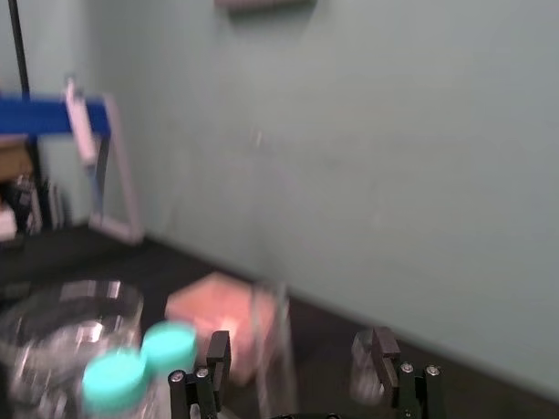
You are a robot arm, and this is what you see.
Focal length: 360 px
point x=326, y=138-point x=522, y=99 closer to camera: Point x=522, y=99
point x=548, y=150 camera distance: 56 cm
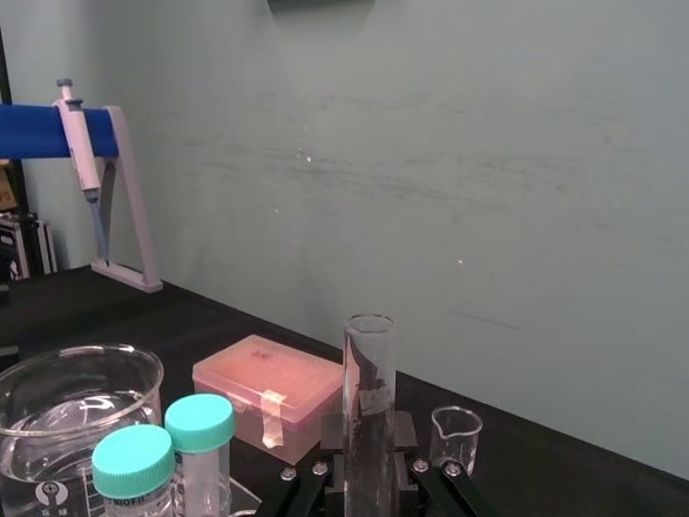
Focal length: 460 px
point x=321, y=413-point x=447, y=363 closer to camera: Point x=321, y=413
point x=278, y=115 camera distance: 91 cm
